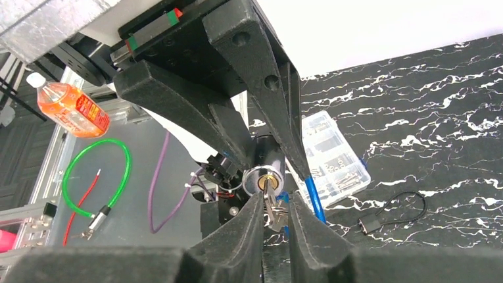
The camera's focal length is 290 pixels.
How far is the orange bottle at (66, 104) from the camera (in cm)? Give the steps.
Actual size ≈ 10.4 cm
Endpoints: (54, 121), (78, 88)
Size in pixels = √((78 - 54)² + (121 - 88)²) = 41 px
Depth = focal length · actual size / size in pixels = 290 · 10.4 / 41 = 73.6 cm
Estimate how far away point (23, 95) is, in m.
2.22
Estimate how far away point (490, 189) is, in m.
0.54
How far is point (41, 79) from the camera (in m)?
0.65
